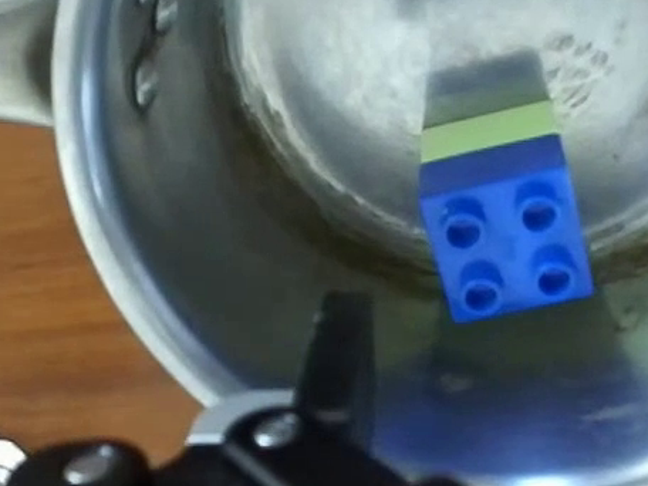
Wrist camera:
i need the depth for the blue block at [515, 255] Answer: Around 207 mm
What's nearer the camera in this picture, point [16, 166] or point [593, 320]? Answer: Point [593, 320]
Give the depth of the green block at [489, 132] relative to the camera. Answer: Around 222 mm
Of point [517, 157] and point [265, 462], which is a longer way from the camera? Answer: Point [517, 157]
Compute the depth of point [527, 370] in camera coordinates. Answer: Around 225 mm
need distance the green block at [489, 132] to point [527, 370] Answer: Around 53 mm
